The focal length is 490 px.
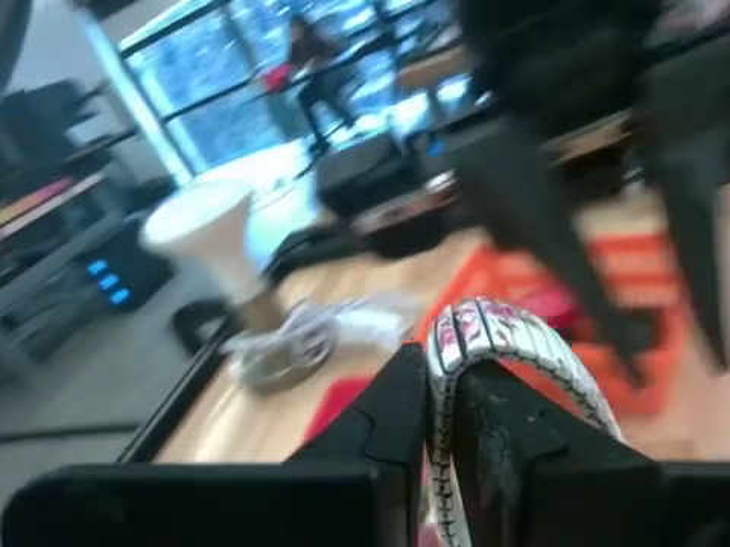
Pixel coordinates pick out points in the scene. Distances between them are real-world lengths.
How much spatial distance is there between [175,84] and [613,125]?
5176 mm

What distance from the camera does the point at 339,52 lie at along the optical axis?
12.263 feet

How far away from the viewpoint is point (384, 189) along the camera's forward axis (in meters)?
0.174

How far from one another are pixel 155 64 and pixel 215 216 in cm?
497.3

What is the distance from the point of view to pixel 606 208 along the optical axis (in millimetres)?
453

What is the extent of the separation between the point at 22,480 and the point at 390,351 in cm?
240.2

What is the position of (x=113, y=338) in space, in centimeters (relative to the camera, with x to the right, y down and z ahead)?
(-154.0, 39.8, 309.7)

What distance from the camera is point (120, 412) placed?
2.271 meters

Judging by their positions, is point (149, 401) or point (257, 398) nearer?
point (257, 398)

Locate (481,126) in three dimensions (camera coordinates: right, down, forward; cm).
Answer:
(3.5, -4.4, 14.6)

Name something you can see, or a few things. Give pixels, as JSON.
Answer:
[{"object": "white band", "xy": [499, 344]}]

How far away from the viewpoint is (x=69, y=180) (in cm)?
356.4

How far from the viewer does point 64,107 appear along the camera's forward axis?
372.0cm

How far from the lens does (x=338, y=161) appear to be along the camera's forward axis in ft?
0.548

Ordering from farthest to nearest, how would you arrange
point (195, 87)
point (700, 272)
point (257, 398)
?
point (195, 87) > point (257, 398) > point (700, 272)

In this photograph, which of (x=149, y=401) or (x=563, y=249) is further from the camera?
(x=149, y=401)

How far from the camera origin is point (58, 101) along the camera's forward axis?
12.129 ft

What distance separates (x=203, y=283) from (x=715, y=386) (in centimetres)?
324.6
